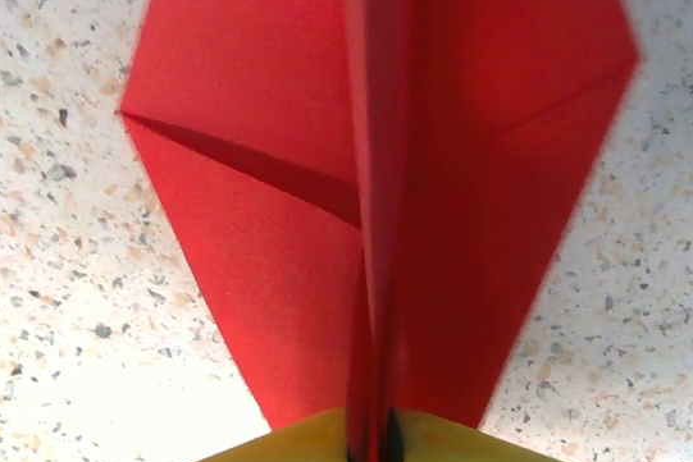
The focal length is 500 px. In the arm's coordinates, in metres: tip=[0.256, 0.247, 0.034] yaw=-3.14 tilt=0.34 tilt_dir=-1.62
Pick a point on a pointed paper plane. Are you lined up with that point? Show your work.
Pointed paper plane: pixel (265, 154)
Where the gripper would land: (375, 434)
Gap right in the image: about -0.022 m
Gap up in the image: about 0.053 m
Image right, in the arm's axes = (cos(yaw), sin(yaw)) = (cos(-3.14), sin(-3.14)) = (-1.000, -0.002)
Image up, in the arm's axes = (-sin(yaw), cos(yaw)) = (0.002, -1.000)
Move = gap right * image right + gap up * image up = -0.022 * (-1.000, -0.002) + 0.053 * (0.002, -1.000) = (0.022, -0.053) m
New position = tip + move = (0.256, 0.247) + (0.022, -0.053) = (0.278, 0.194) m
Distance to move = sqrt(0.022^2 + (-0.053)^2) = 0.057 m
Lined up (within 0.02 m)? 0.057 >= 0.02, so no
